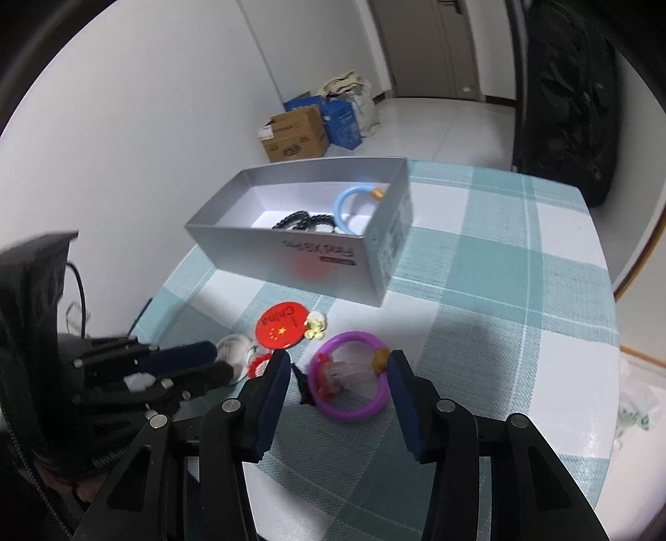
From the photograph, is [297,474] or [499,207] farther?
[499,207]

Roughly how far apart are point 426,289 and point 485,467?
12.0cm

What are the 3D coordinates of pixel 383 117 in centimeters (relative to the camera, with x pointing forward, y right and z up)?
(155.9, 32.2, 126.0)

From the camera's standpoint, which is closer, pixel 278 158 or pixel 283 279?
pixel 283 279

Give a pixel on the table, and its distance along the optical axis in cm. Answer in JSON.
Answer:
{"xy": [500, 291], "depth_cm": 14.9}

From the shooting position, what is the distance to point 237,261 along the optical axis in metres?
0.207

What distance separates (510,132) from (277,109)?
1.361m

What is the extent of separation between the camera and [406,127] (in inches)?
53.15

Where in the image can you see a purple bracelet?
(354,377)

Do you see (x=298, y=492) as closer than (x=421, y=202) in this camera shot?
Yes

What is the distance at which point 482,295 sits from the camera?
15.2 centimetres

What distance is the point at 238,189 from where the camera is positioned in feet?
0.809

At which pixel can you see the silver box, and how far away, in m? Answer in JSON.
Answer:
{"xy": [300, 254], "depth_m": 0.157}

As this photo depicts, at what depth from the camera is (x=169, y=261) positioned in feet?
2.847

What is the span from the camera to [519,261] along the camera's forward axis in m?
0.158

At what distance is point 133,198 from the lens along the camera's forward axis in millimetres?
654

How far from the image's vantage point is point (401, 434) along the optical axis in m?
0.117

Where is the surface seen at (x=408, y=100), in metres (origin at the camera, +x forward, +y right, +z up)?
(1.759, 0.603, 1.657)

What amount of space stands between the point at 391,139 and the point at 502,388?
1.480 meters

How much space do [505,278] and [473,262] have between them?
1.08 inches
